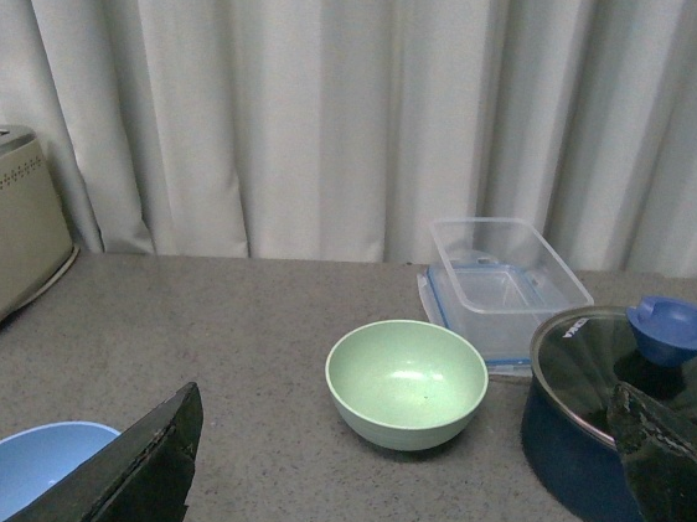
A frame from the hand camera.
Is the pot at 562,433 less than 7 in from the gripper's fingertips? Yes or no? no
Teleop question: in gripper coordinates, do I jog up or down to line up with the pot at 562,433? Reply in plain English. For pointing at the pot at 562,433, the required vertical shift in the gripper's own frame is down.
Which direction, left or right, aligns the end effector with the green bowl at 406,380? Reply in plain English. To line up with the green bowl at 406,380, the gripper must shift right.
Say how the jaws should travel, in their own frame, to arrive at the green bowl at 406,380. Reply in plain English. In the end effector's own frame, reaching the green bowl at 406,380 takes a move of 1.6 in to the right, 9.8 in down and 11.4 in forward.
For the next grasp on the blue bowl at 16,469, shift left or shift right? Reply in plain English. With the gripper as reference, the blue bowl at 16,469 sits to the left.
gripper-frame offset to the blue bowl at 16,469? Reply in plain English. In the end effector's own frame, reaching the blue bowl at 16,469 takes a move of 10.2 in to the left, 9.1 in down and 6.6 in forward.
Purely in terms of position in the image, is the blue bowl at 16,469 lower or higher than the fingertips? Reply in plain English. In the image, the blue bowl at 16,469 appears lower than the fingertips.
